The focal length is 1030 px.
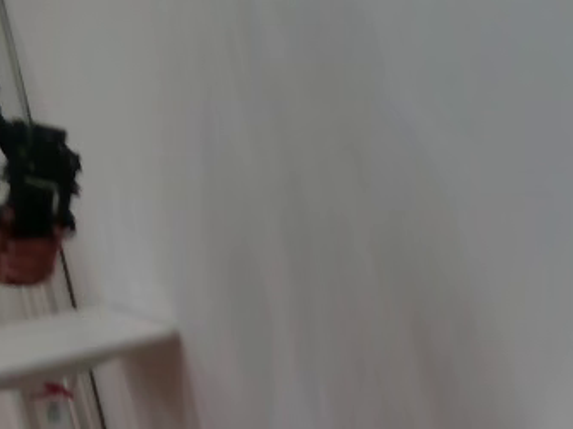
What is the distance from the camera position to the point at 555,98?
80.5cm

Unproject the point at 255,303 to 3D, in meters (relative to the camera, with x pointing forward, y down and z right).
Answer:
(1.641, 0.141, -0.049)

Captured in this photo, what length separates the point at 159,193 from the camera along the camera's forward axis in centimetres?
205.7

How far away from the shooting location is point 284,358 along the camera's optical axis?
5.119ft

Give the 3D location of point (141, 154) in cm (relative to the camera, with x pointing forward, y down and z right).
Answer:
(213.8, -11.8, -29.0)

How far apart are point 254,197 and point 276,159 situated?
134 mm

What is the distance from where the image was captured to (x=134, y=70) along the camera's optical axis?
6.687ft

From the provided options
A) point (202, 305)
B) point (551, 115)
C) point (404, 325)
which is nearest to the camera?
point (551, 115)

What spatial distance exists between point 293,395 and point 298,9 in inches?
23.88

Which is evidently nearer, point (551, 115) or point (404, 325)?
point (551, 115)

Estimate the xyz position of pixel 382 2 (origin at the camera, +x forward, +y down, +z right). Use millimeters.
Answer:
(1041, -209, 95)

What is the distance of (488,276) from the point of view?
952 millimetres

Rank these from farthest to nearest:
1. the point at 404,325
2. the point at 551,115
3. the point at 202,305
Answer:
the point at 202,305 > the point at 404,325 > the point at 551,115

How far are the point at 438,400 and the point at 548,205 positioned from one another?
1.097ft

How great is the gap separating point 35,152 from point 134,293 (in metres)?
1.37

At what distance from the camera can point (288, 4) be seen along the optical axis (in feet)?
4.14

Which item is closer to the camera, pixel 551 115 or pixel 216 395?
pixel 551 115

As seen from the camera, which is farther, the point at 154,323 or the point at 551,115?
the point at 154,323

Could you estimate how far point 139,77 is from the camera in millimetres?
2010

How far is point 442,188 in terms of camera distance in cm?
100.0

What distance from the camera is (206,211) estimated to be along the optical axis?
1789 millimetres

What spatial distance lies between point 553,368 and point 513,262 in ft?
0.33

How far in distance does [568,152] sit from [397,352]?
0.43m
